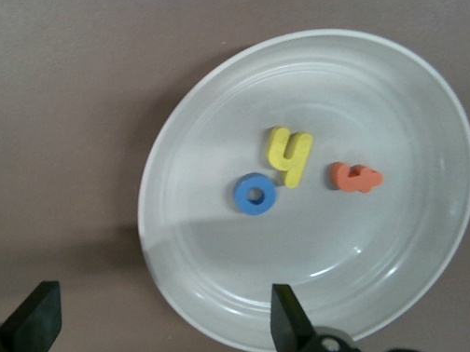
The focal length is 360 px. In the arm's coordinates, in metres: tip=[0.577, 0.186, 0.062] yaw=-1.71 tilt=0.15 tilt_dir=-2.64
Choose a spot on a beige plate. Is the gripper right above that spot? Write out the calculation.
Beige plate: pixel (200, 123)
Where the gripper would land: (165, 243)
Gap right in the picture ≈ 0.021 m
Gap up in the picture ≈ 0.070 m
Picture right, in the arm's axes = (cos(yaw), sin(yaw)) = (cos(-1.71), sin(-1.71)) = (-0.139, -0.990)
Picture up, in the arm's axes = (-sin(yaw), cos(yaw)) = (0.990, -0.139)
Move = gap right · picture right + gap up · picture up = 0.021 · (-0.139, -0.990) + 0.070 · (0.990, -0.139) = (0.066, -0.031) m
Goal = tip + move = (0.577, 0.186) + (0.066, -0.031) = (0.643, 0.155) m
Length of the move = √(0.066² + (-0.031)²) = 0.073 m
Lined up (within 0.02 m)? 0.073 ≥ 0.02, so no
